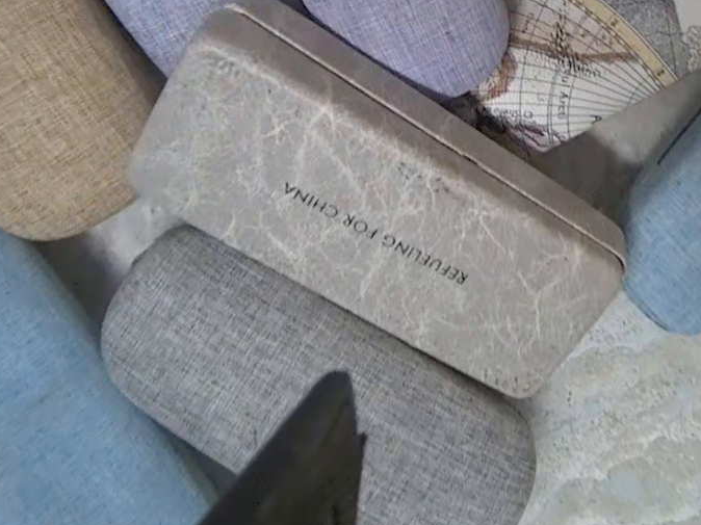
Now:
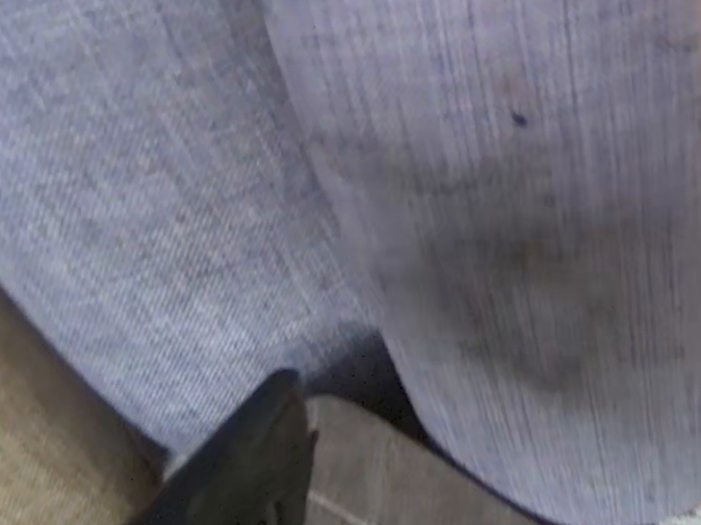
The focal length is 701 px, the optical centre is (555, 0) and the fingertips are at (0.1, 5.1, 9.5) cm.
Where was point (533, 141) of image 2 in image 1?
out of view
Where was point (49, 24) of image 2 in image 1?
out of view
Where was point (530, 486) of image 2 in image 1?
[378, 37]
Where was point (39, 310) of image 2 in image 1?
out of view
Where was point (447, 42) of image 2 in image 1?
out of view
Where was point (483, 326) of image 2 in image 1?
out of view
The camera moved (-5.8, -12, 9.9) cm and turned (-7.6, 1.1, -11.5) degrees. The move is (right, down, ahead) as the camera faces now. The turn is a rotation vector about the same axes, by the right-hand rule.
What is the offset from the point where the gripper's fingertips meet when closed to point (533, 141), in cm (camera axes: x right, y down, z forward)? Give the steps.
Match in image 1: out of view, so can't triangulate
Depth by eye ≈ 9.5 cm
Right of the camera = (x - centre x) × depth / focal length = (533 - 555) × 9.5 / 701 = -0.3 cm
Down from the camera = (y - centre y) × depth / focal length = (141 - 0) × 9.5 / 701 = 1.9 cm
Offset = (right, down, depth) - fingertips = (-0.3, 1.9, 9.5) - (0.1, 5.1, 9.5) = (-0.4, -3.2, 0.0) cm
Between the fingers? no
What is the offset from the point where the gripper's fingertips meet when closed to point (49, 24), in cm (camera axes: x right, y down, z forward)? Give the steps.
Match in image 1: out of view, so can't triangulate
Depth by eye ≈ 9.7 cm
Right of the camera = (x - centre x) × depth / focal length = (49 - 555) × 9.7 / 701 = -7.0 cm
Down from the camera = (y - centre y) × depth / focal length = (24 - 0) × 9.7 / 701 = 0.3 cm
Offset = (right, down, depth) - fingertips = (-7.0, 0.3, 9.7) - (0.1, 5.1, 9.5) = (-7.1, -4.8, 0.2) cm
Between the fingers? no
